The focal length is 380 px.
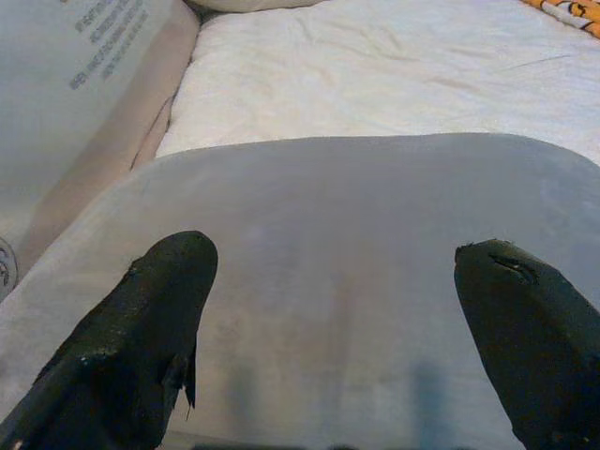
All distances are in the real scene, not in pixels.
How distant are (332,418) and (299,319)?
4.3 centimetres

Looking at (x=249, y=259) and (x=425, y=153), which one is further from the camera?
(x=425, y=153)

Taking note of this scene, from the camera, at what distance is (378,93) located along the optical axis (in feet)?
1.955

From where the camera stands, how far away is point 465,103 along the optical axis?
54.7 centimetres

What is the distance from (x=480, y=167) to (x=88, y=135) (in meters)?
0.440

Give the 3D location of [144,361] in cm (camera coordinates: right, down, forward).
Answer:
(-2.6, 2.2, 6.5)

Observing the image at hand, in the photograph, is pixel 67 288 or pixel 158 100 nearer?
pixel 67 288

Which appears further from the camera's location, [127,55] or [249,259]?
[127,55]

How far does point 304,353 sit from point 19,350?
5.42 inches

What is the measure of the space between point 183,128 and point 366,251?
1.587ft

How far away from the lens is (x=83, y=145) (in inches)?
17.76

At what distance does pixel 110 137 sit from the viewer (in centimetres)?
50.0

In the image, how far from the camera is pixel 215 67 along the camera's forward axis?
730 mm

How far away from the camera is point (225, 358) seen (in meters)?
0.169

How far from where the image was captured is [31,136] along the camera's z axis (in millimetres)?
382

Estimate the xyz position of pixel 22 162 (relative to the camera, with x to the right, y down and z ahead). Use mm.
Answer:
(-267, -63, 368)

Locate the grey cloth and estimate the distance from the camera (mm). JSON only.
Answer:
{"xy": [348, 272], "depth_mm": 182}

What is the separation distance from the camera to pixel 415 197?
0.210 meters
